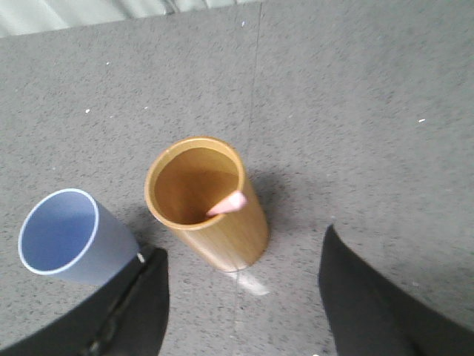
Suppose the frame were flipped horizontally; would the bamboo cylinder located at (200, 170) then be leftward of the blue cup?
yes
If the blue cup were pushed directly away from the bamboo cylinder located at (200, 170), would it move to the left or right in the image?
left
